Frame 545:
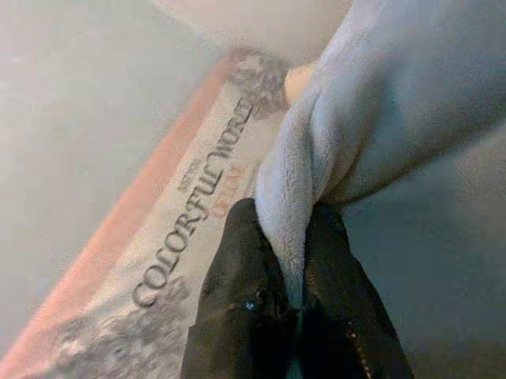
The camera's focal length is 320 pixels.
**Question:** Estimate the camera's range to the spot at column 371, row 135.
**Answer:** Its depth is about 3.1 inches.

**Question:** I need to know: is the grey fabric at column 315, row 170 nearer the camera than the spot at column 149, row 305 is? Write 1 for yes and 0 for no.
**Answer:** 1

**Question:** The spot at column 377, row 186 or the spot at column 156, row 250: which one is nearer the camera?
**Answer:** The spot at column 377, row 186 is closer to the camera.

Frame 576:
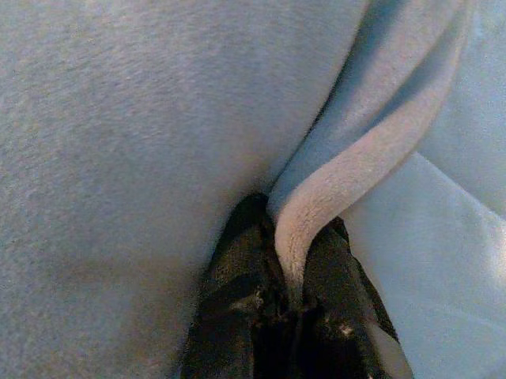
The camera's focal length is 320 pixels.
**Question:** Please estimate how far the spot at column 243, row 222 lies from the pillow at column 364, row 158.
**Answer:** Close to 1.2 inches.

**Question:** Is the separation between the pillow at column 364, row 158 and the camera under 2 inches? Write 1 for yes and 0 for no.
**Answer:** 0

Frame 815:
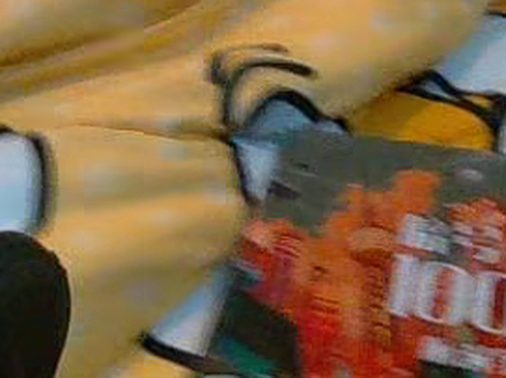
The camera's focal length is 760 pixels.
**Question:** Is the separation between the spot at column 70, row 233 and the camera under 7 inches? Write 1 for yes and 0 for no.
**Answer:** 0

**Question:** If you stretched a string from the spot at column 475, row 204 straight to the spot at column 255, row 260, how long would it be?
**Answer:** About 3.2 inches.

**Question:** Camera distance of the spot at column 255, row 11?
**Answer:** Depth: 12.9 inches.

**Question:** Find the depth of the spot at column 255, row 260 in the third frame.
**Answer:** Approximately 10.2 inches.

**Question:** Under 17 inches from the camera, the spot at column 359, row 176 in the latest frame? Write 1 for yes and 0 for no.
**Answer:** 1

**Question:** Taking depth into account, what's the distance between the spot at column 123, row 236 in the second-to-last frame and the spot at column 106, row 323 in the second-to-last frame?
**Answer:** 0.7 inches

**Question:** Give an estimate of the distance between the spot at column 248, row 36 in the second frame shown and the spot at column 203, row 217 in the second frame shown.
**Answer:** I get 1.6 inches.

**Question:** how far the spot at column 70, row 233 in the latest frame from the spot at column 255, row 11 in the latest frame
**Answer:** About 5.2 inches apart.

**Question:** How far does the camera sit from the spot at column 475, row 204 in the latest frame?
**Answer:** The depth is 10.7 inches.

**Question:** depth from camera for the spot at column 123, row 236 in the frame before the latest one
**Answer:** Maybe 2.5 inches.

